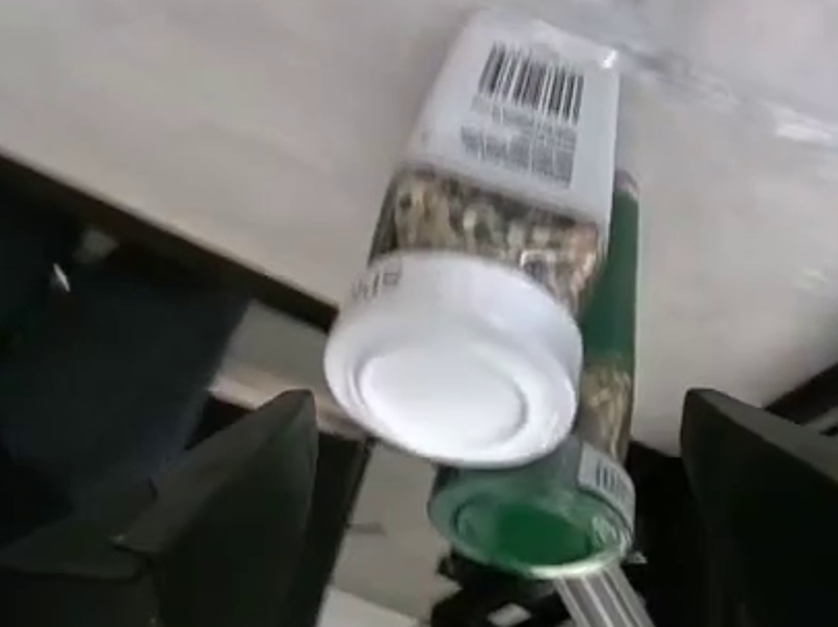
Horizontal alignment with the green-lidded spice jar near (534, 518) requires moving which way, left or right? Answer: right
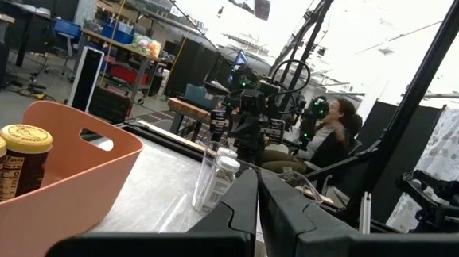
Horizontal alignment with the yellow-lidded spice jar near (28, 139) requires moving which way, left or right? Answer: left
